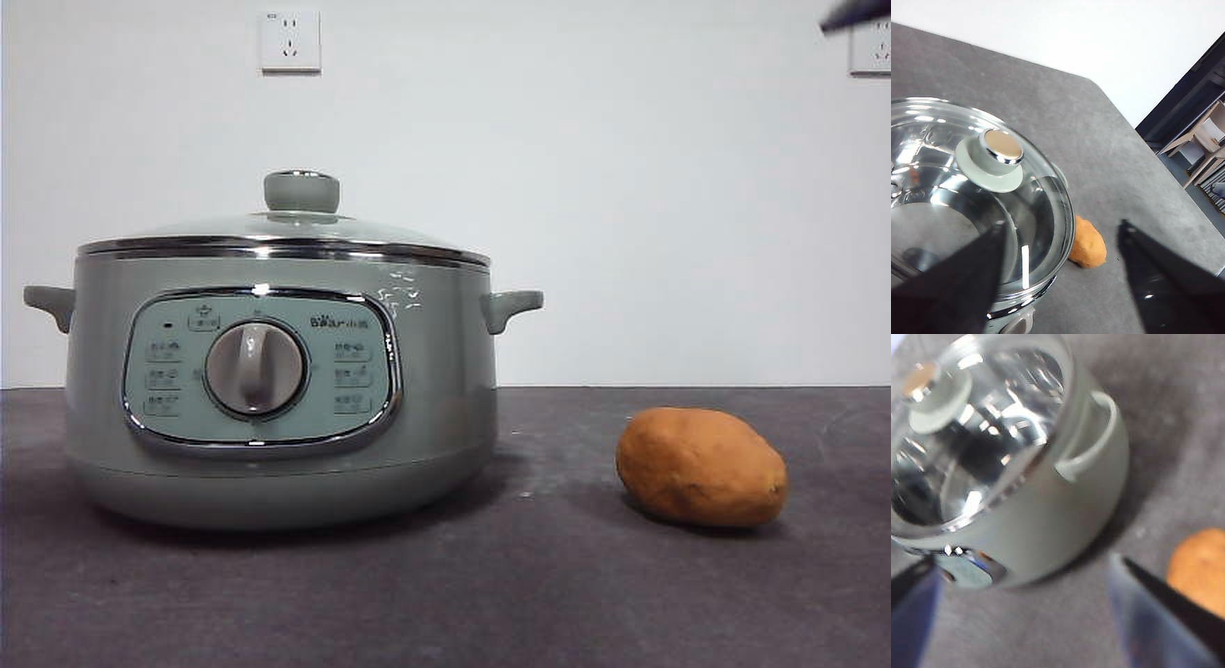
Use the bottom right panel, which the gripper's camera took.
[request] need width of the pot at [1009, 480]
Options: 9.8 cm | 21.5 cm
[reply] 21.5 cm
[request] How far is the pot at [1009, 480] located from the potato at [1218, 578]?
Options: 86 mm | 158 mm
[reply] 158 mm
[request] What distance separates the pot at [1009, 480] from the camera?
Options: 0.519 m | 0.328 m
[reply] 0.328 m
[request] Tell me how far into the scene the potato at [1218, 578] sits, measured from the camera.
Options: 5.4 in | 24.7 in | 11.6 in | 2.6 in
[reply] 11.6 in
